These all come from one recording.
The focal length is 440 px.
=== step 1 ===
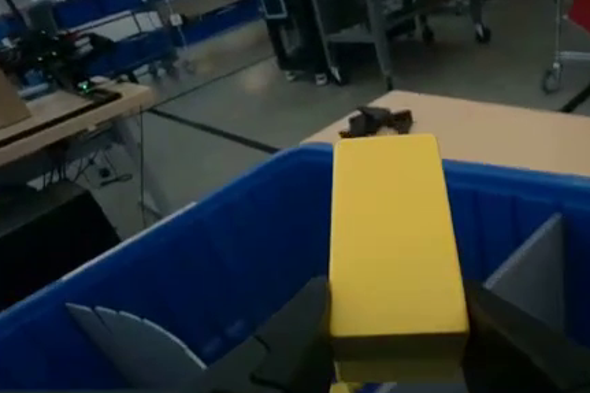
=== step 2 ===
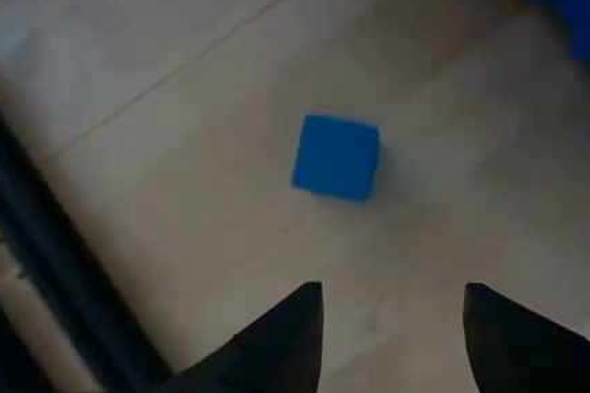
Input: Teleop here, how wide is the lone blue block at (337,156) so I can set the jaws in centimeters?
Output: 3.0 cm
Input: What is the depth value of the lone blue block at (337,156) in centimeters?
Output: 16.2 cm
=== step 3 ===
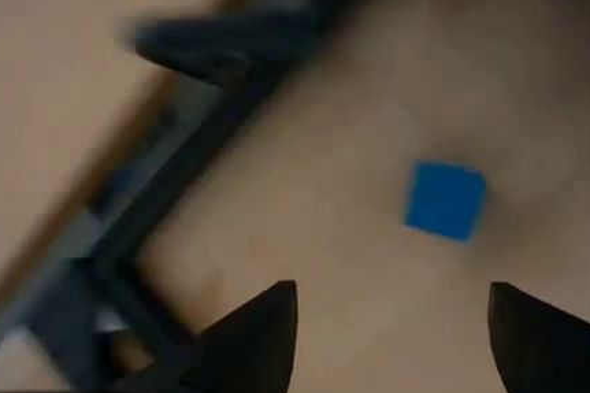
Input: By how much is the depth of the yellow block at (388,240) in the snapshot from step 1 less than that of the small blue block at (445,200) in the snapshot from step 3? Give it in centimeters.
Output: 9.8 cm
